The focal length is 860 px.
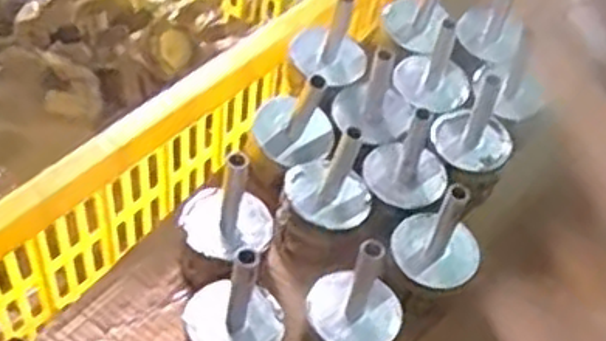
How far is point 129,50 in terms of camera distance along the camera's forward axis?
1.064 m

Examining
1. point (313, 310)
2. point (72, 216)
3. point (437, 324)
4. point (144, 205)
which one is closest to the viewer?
point (313, 310)

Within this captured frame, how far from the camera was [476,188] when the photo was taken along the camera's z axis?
0.661 meters

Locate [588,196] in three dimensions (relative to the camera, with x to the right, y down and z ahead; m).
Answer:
(0.234, 0.021, 0.701)

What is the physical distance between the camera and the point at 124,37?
1057mm

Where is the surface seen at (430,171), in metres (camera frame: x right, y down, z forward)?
(0.095, 0.001, 0.643)

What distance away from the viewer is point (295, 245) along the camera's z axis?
2.039ft

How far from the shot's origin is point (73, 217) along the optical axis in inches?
26.87

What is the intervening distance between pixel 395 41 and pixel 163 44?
39.3 centimetres

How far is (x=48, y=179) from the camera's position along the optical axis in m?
0.585

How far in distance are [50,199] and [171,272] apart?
0.094m

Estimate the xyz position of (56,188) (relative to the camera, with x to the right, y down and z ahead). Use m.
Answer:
(-0.165, 0.012, 0.585)

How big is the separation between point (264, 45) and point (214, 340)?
0.260m

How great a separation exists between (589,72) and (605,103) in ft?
0.113

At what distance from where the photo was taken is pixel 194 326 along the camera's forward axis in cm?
53.0

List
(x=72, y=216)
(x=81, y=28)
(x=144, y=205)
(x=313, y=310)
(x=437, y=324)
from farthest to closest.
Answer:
(x=81, y=28)
(x=144, y=205)
(x=72, y=216)
(x=437, y=324)
(x=313, y=310)

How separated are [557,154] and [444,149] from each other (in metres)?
0.126

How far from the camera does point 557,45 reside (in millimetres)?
779

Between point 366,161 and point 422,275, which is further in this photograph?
point 366,161

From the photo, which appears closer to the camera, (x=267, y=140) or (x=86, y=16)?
(x=267, y=140)

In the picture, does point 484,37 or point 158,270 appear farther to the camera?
point 484,37

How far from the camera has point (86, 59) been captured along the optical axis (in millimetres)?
966

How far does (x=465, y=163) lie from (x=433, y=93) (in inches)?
2.92
